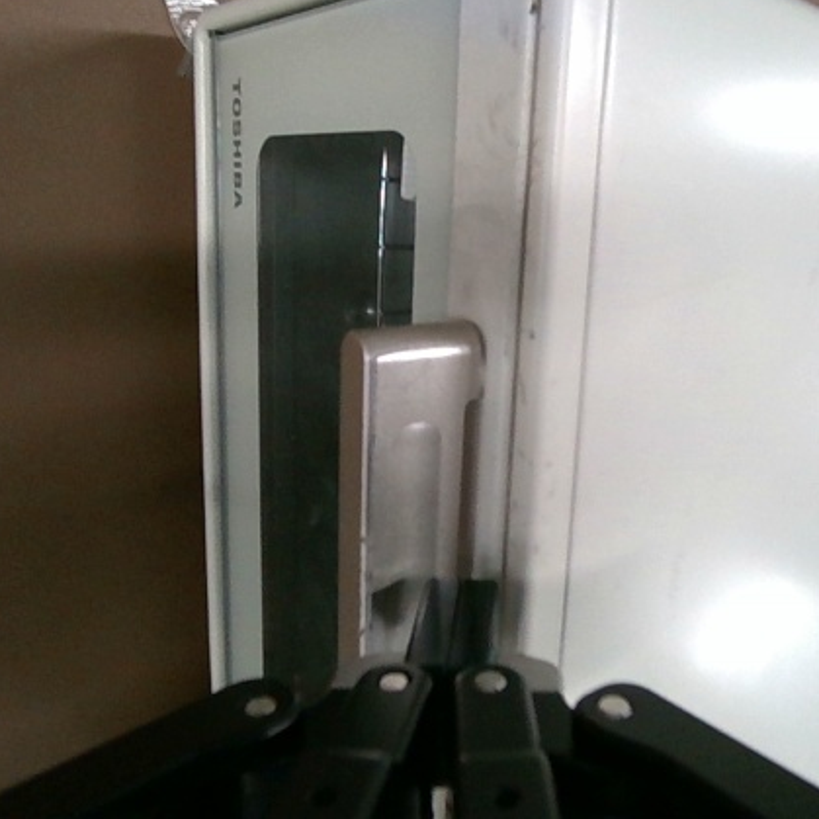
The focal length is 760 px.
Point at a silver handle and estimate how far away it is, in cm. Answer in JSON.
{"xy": [413, 380], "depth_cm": 14.7}
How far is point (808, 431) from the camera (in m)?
0.231
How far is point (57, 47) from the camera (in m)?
0.255
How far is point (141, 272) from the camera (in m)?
0.286
